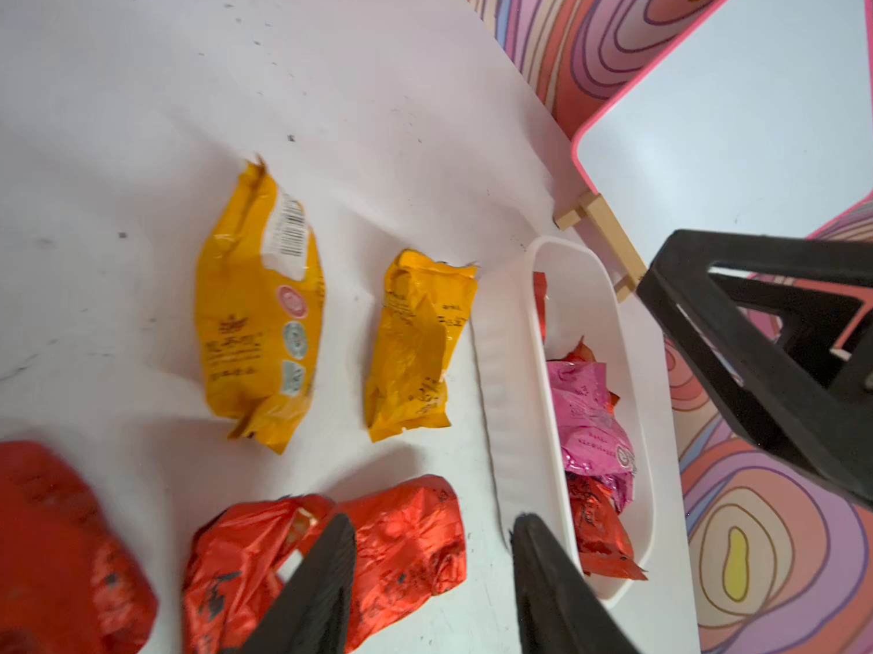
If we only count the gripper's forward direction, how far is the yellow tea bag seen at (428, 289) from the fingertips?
138mm

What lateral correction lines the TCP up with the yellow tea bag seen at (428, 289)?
2mm left

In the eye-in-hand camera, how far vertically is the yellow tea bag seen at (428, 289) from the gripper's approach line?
3mm up

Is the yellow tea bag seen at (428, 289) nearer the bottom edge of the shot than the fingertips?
no

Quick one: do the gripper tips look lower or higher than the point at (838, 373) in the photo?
lower

